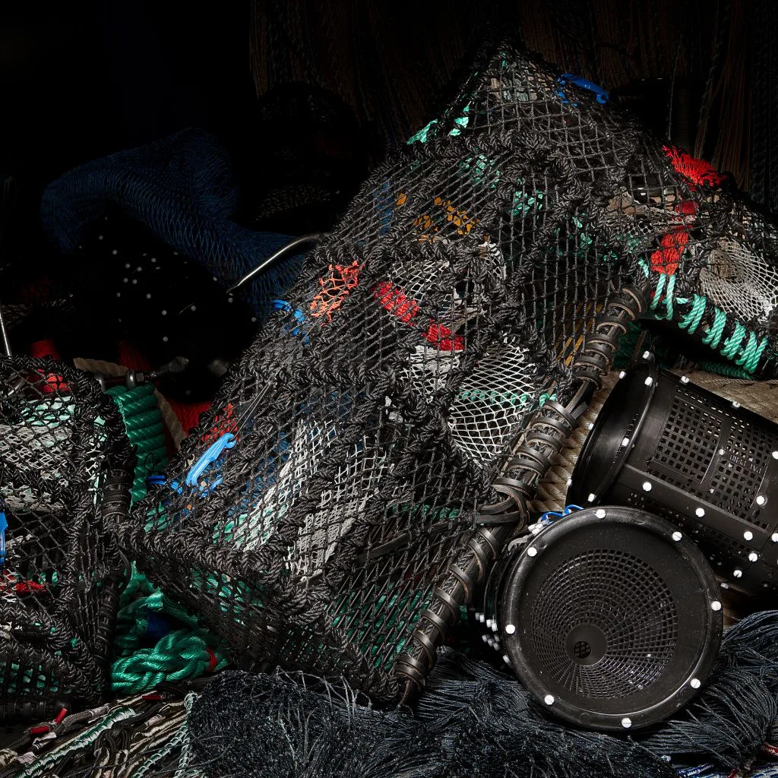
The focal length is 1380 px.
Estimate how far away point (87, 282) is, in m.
1.844
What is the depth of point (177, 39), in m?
2.277
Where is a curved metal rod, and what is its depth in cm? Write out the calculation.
Pixel: (279, 256)
Endpoints: (227, 289), (327, 232)
Apparent size = sqrt((327 - 227)^2 + (289 - 232)^2) = 115 px
Real size: about 14.6 cm
Distance from the camera = focal length * real size / apparent size = 1380 * 14.6 / 115 = 175.2 cm
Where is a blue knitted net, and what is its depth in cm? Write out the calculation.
Pixel: (172, 208)
Endpoints: (70, 171), (301, 260)
Apparent size = sqrt((301 - 70)^2 + (260 - 171)^2) = 248 px
Real size: about 33.0 cm
Distance from the camera = focal length * real size / apparent size = 1380 * 33.0 / 248 = 183.6 cm
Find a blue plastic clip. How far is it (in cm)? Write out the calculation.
Pixel: (208, 460)
Endpoints: (176, 490), (231, 432)
Apparent size = sqrt((231 - 176)^2 + (490 - 432)^2) = 80 px
Real size: about 8.0 cm
Distance from the camera = focal length * real size / apparent size = 1380 * 8.0 / 80 = 138.0 cm
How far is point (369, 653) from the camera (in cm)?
133.3
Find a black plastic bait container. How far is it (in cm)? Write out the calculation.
Pixel: (605, 618)
Endpoints: (488, 580), (717, 650)
Apparent size = sqrt((717 - 488)^2 + (650 - 580)^2) = 239 px
Real size: about 23.1 cm
Distance from the camera = focal length * real size / apparent size = 1380 * 23.1 / 239 = 133.4 cm
